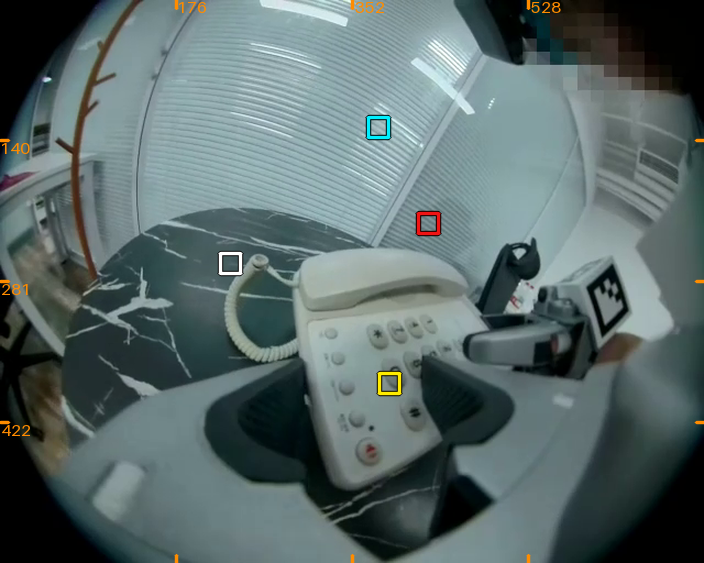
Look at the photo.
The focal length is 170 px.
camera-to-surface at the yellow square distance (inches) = 3.3
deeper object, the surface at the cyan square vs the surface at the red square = surface at the red square
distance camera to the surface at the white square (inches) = 10.1
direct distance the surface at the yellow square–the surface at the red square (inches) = 32.2
